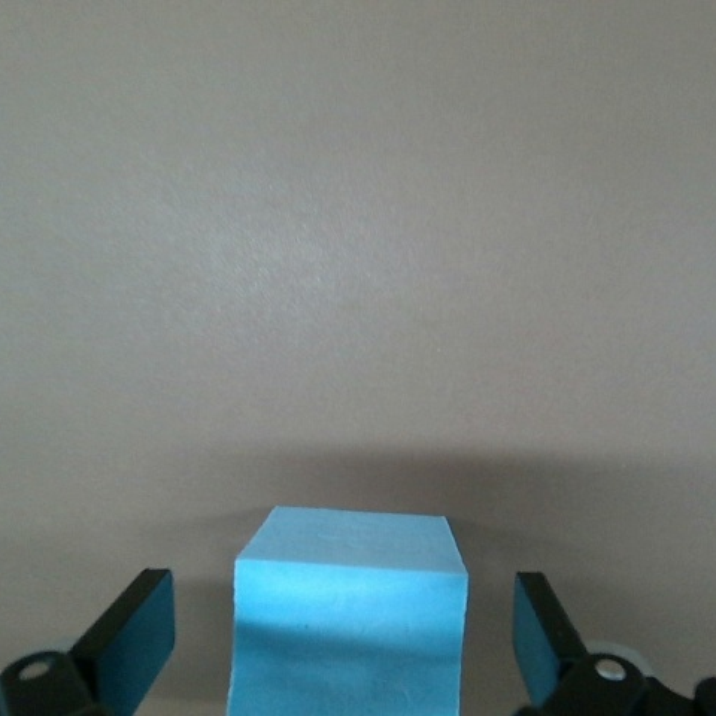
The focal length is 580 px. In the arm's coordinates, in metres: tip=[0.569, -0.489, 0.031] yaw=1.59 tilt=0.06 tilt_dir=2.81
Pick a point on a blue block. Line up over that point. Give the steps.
Blue block: pixel (349, 597)
Where the gripper would land: (345, 583)
Offset right in the picture ≈ 0.002 m
Offset up in the picture ≈ 0.006 m, ignoring height (the point only appears below the landing spot because of the viewpoint)
Picture right, in the arm's axes = (cos(yaw), sin(yaw)) = (cos(1.59), sin(1.59)) = (-0.019, 1.000)
Picture up, in the arm's axes = (-sin(yaw), cos(yaw)) = (-1.000, -0.019)
Move = offset right × picture right + offset up × picture up = 0.002 × (-0.019, 1.000) + 0.006 × (-1.000, -0.019) = (-0.006, 0.002) m
Target = tip + move = (0.569, -0.489) + (-0.006, 0.002) = (0.563, -0.487) m
Distance to move = √((-0.006)² + 0.002²) = 0.006 m
Lined up before the move (within 0.02 m)? 0.006 < 0.02, so yes
